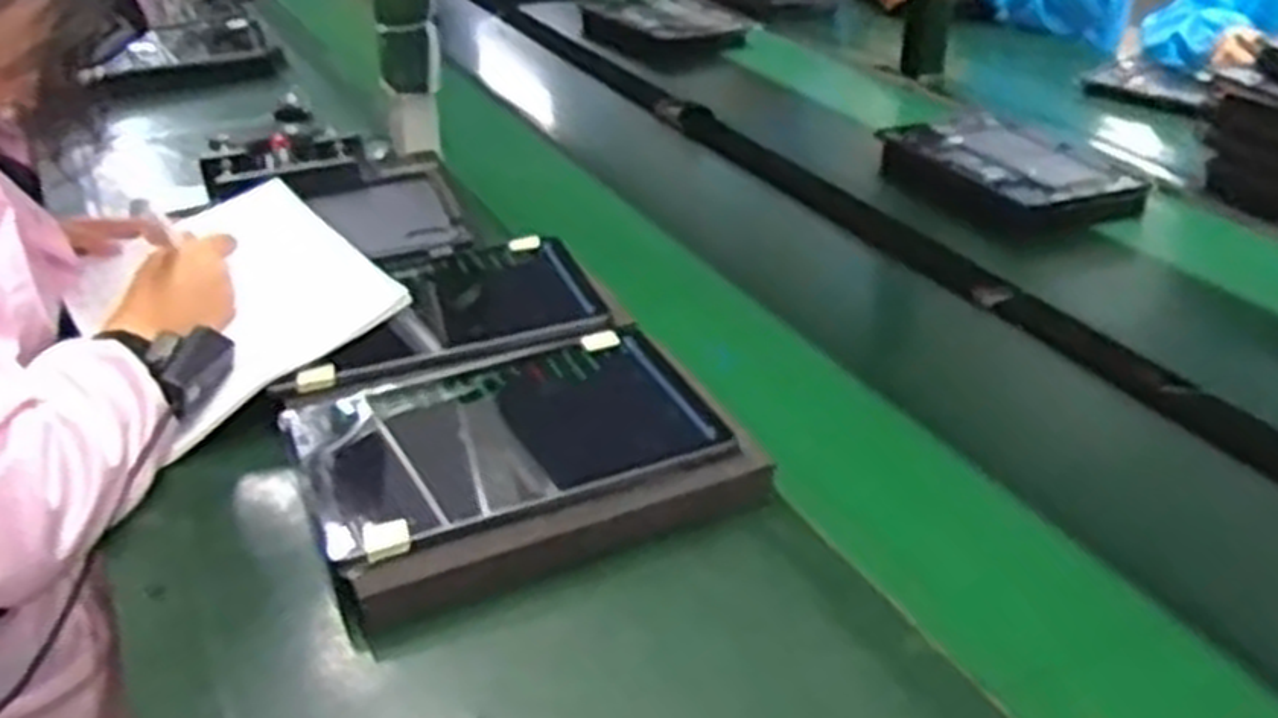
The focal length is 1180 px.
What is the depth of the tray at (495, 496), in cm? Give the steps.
Edges: (328, 570), (743, 431)
Physical size ≈ 28.3 cm
Size in the image = √((743 - 328)² + (570 - 431)²) = 438 px
Distance from the camera = focal length · physical size / size in the image = 1180 · 28.3 / 438 = 76.2 cm
